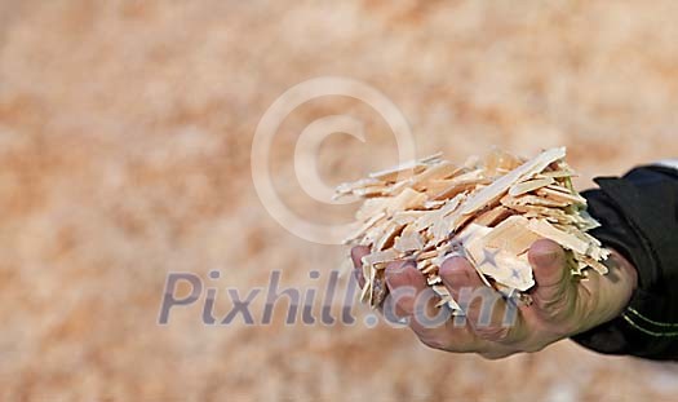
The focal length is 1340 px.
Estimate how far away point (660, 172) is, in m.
0.952
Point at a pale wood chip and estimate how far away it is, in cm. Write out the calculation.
Position in the image: (512, 180)
Opposite edges: (462, 210), (563, 148)
Size in pixels = √((563 − 462)² + (210 − 148)²) = 119 px
Real size ≈ 7.1 cm
Depth = focal length × real size ÷ size in pixels = 1340 × 7.1 ÷ 119 = 79.9 cm
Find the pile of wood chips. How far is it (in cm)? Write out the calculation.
Position in the image: (473, 220)
Opposite edges: (346, 241), (592, 217)
Size in pixels = √((592 − 346)² + (241 − 217)²) = 247 px
Real size ≈ 14.8 cm
Depth = focal length × real size ÷ size in pixels = 1340 × 14.8 ÷ 247 = 80.3 cm
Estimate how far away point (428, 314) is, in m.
0.791
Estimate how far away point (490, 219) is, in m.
0.800
